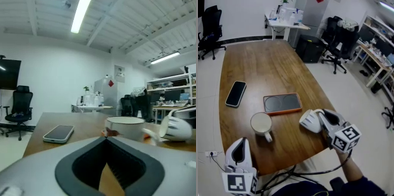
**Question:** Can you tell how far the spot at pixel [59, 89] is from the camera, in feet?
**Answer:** 8 ft

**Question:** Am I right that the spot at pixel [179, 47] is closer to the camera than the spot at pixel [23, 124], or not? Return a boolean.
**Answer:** false

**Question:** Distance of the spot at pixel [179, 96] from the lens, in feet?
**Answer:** 8 ft

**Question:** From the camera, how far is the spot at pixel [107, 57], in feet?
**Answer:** 10 ft

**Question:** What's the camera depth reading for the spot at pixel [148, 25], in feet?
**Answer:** 6 ft

